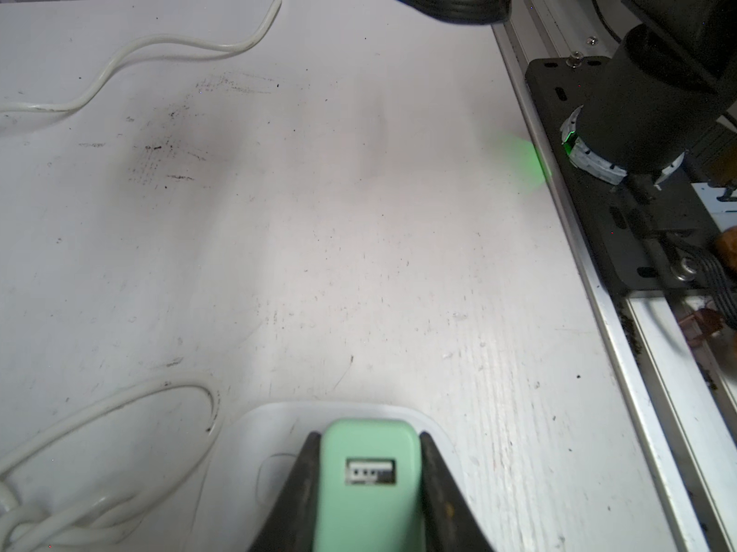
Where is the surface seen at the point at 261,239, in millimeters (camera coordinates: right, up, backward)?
(-68, 22, -198)

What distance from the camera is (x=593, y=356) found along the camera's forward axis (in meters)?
0.163

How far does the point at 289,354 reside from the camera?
0.546 ft

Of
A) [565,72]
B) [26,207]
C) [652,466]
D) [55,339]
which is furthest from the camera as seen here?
[565,72]

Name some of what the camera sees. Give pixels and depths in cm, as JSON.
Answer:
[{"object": "white rounded socket block", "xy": [263, 430], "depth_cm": 15.1}]

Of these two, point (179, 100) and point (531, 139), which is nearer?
point (531, 139)

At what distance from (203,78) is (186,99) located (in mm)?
26

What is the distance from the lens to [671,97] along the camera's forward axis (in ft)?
0.499

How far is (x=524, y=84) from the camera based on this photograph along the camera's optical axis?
25.7 centimetres

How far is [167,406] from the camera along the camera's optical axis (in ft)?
0.514

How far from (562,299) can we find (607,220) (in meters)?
0.056

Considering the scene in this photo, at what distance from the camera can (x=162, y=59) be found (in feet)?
0.934

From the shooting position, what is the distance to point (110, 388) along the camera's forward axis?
0.161 metres

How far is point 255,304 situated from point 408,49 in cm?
25.4

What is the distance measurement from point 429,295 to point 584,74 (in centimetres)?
21.9

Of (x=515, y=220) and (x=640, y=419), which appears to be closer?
(x=640, y=419)

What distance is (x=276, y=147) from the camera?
23.2 centimetres

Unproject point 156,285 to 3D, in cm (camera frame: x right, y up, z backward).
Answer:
(-12.7, -0.5, -18.6)
